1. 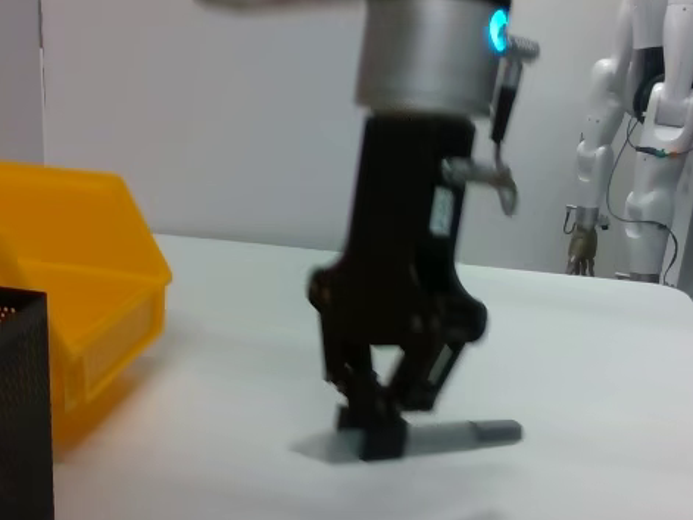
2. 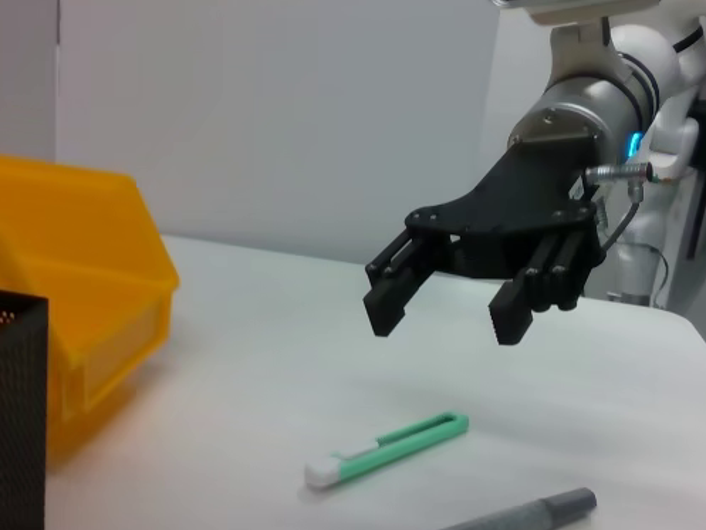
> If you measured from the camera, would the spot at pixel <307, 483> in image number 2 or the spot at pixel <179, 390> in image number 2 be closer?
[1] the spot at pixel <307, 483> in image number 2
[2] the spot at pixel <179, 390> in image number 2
[1]
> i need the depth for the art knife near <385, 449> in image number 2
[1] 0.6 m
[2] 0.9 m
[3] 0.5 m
[3]
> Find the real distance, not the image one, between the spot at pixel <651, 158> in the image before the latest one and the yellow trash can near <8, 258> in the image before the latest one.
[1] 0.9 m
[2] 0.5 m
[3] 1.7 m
[3]
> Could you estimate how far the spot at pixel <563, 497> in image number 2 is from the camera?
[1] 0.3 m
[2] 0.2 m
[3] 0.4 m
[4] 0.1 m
[3]
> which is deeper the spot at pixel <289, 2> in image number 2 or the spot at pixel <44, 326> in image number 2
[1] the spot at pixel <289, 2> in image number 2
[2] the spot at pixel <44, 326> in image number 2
[1]
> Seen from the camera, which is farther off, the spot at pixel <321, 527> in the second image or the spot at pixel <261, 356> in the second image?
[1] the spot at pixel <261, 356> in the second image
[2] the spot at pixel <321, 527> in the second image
[1]
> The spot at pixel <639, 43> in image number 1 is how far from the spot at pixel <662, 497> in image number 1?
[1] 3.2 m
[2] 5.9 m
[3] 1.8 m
[3]
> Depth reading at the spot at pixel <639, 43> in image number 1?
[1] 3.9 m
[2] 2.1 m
[2]
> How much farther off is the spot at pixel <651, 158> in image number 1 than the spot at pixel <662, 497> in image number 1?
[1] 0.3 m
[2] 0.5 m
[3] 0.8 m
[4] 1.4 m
[4]
